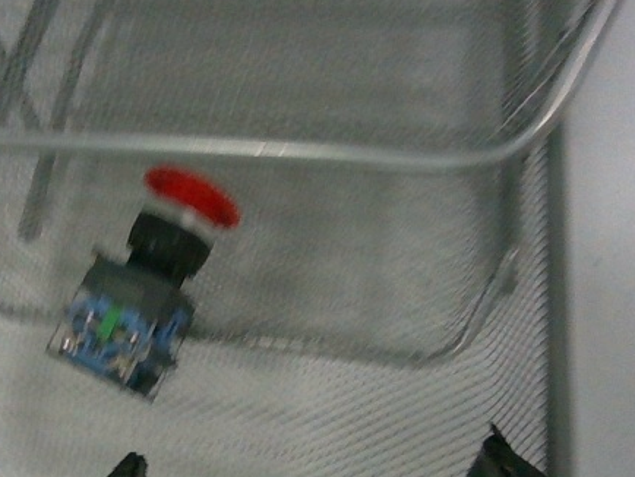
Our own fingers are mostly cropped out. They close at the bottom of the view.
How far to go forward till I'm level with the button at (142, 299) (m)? 0.106 meters
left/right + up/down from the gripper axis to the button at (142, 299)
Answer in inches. 1.6 inches left / 0.9 inches down
